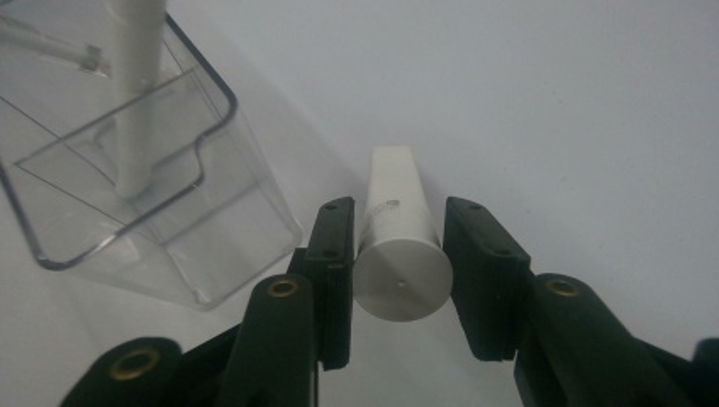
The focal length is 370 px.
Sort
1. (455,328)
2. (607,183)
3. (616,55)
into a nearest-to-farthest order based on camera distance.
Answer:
(455,328) → (607,183) → (616,55)

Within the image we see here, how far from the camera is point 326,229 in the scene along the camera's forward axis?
0.291 feet

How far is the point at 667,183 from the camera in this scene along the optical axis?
0.631 ft

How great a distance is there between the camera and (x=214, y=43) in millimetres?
231

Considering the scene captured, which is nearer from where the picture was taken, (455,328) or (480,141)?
(455,328)

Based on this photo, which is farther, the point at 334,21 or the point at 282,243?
the point at 334,21

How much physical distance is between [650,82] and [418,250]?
0.223 meters

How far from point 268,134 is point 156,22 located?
109mm

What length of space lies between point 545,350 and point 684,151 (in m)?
0.209

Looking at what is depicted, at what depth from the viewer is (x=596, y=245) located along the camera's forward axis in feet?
0.587

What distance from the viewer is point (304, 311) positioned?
0.063 metres

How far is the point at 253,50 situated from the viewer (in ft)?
0.751

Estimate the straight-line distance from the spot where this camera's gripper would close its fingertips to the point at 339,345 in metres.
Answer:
0.044

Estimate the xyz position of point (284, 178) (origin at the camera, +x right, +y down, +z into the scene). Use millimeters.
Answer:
(-39, -13, 193)

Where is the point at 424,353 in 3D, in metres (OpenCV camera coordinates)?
(0.028, 0.065, 0.159)

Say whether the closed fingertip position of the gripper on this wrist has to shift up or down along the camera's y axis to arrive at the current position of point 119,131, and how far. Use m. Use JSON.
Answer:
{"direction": "up", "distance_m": 0.030}

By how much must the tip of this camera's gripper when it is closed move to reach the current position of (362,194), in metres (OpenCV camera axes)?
(-0.007, -0.011, 0.078)

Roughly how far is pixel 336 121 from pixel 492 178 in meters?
0.090

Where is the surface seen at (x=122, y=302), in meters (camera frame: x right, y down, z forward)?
(-0.108, 0.046, 0.168)

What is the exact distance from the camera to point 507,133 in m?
0.205

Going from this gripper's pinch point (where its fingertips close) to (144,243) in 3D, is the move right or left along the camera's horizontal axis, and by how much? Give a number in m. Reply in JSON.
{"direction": "left", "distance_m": 0.067}

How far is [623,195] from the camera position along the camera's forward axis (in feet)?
0.621

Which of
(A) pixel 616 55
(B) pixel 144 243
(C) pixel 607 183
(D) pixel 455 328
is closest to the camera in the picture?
(B) pixel 144 243

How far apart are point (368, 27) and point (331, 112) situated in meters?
0.070

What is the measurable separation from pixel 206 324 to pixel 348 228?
110 millimetres

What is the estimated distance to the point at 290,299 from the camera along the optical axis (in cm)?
6.6
